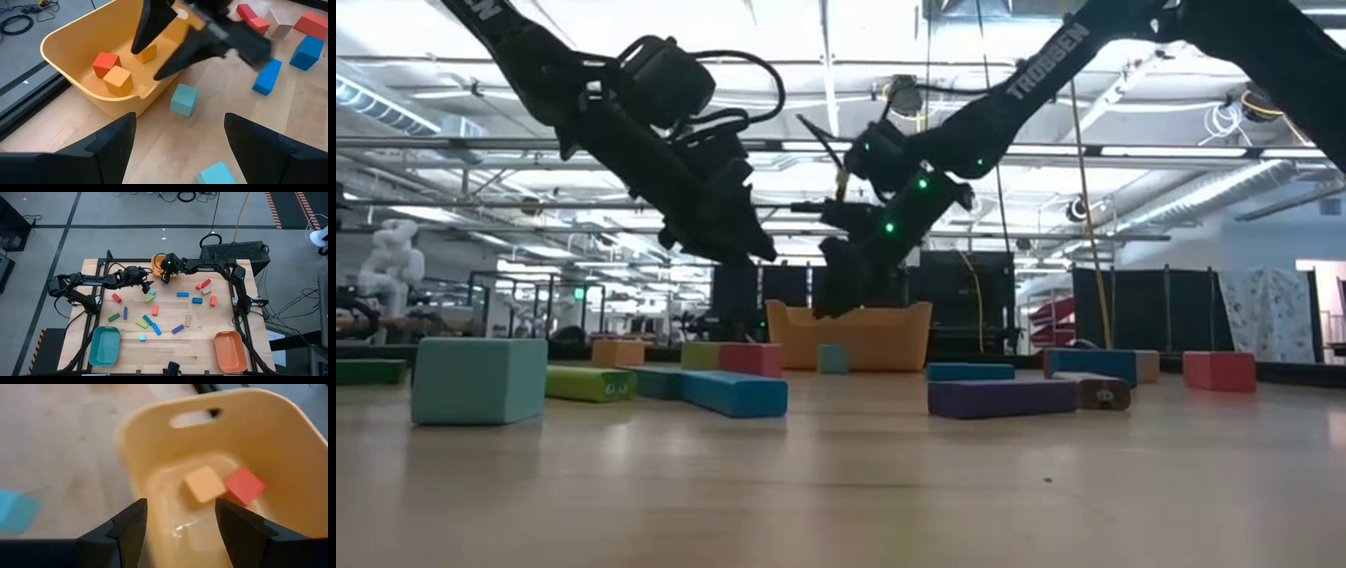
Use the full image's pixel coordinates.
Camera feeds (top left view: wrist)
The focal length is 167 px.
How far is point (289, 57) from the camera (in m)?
0.313
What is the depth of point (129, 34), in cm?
30.5
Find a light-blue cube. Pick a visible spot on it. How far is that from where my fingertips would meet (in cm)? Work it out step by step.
Where the fingertips would meet: at (180, 122), depth ≈ 11.0 cm
Light-blue cube: at (183, 99), depth ≈ 21.5 cm
Ahead = object depth − fingertip depth = 21.5 − 11.0 = 10.5 cm
Right of the fingertips ≈ 1.3 cm
Down from the fingertips ≈ -1.1 cm
Distance = √(ahead² + right² + down²) = √(10.5² + 1.3² + (-1.1)²) = 10.6 cm
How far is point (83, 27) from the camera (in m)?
0.230
